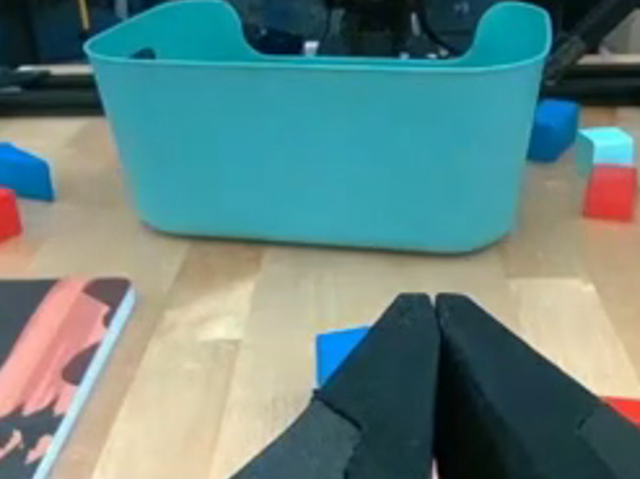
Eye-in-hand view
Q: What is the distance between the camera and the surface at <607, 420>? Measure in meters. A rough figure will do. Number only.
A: 0.07
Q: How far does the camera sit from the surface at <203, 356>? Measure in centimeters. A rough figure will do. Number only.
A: 43
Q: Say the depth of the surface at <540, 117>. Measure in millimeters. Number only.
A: 629
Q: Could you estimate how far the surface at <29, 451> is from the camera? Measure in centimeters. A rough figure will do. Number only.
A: 36
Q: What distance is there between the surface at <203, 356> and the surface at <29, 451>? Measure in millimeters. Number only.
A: 98
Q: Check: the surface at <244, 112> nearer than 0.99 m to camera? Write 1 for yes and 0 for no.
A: 1
